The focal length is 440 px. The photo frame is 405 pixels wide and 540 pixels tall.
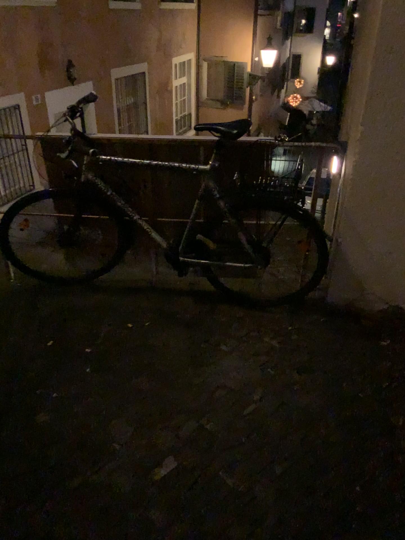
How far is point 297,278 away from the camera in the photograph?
8.86 feet

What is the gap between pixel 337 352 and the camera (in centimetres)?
223

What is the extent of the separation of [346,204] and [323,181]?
137cm

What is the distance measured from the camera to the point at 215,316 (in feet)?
8.18

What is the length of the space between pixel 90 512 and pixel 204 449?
460 millimetres

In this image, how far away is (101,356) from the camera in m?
2.20

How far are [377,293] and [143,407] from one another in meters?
1.33

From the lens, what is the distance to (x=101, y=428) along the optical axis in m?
1.81

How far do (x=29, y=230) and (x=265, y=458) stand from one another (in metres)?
1.76

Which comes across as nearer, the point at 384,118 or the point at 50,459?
the point at 50,459

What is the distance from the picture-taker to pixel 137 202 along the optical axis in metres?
2.56

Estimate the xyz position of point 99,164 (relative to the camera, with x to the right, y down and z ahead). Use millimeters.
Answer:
(-576, -559, 2498)

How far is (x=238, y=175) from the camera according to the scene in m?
2.16

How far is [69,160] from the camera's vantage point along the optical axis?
2.37 m

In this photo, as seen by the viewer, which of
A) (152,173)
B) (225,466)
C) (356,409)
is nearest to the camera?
(225,466)

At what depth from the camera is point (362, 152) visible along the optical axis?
209 centimetres

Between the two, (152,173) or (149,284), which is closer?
(152,173)

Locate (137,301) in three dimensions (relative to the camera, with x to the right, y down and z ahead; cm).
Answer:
(-38, 22, 263)

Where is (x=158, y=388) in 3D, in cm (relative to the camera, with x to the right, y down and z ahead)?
(-20, 56, 201)

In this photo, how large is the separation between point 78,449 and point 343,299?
1566mm

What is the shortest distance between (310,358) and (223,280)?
32.9 inches

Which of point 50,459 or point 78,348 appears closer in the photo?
point 50,459

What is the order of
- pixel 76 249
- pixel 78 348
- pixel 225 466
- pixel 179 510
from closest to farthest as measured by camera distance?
pixel 179 510 < pixel 225 466 < pixel 78 348 < pixel 76 249
